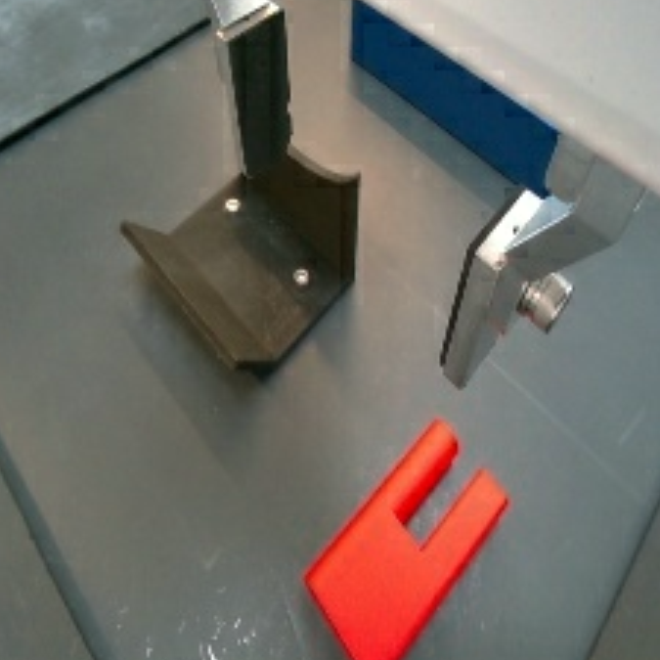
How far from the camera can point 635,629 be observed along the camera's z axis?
21.6 centimetres

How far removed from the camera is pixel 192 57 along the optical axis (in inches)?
17.75

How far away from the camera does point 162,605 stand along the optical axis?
0.237 meters

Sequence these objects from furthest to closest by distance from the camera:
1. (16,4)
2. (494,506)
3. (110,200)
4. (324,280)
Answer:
(16,4) > (110,200) > (324,280) > (494,506)

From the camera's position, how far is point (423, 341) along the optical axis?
0.307 m

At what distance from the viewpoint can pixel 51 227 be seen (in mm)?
353

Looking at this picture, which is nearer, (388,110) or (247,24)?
(247,24)

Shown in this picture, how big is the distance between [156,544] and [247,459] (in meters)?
0.060

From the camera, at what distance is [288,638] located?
9.09 inches

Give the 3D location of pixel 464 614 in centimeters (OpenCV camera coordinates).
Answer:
(7.0, 11.1, 23.6)

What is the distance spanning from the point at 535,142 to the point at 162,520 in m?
0.322

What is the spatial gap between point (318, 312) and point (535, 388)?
146 millimetres

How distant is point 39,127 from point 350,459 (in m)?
0.358

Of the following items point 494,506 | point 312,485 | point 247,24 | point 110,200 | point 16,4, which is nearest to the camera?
point 247,24

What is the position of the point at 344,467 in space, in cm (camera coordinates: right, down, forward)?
(0.9, 6.1, 27.0)

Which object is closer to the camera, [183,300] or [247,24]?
[247,24]

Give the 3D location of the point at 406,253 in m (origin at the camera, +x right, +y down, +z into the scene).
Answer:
(0.057, -0.043, 0.341)

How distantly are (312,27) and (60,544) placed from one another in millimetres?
415

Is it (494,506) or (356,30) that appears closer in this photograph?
(494,506)

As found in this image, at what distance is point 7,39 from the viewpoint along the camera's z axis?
1.271 feet

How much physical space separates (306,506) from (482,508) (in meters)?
0.096

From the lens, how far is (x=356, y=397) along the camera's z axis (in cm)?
29.0

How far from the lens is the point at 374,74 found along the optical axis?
43.6 cm
